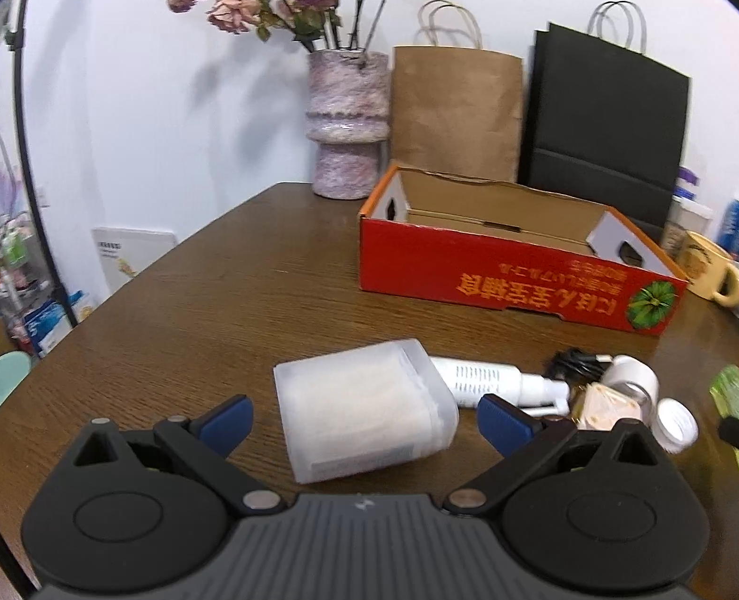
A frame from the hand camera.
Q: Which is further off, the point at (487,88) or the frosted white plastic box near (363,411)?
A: The point at (487,88) is further.
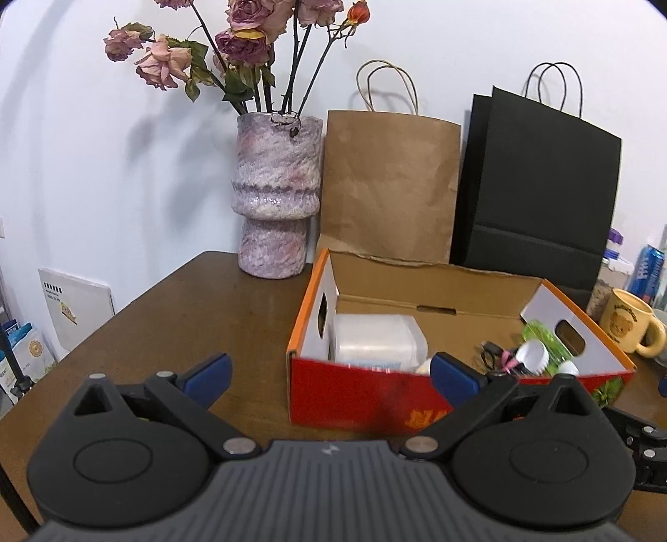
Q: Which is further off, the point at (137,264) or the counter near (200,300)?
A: The point at (137,264) is further.
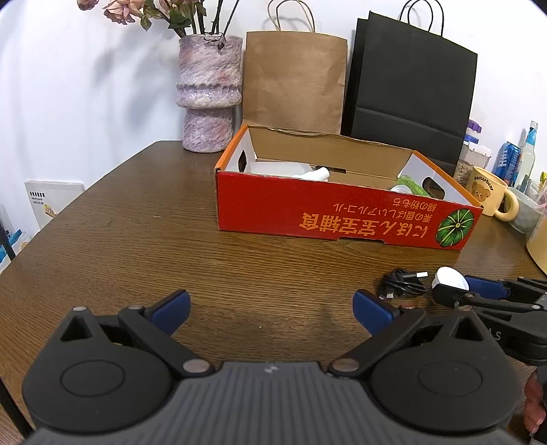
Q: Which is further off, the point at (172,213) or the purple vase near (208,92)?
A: The purple vase near (208,92) is further.
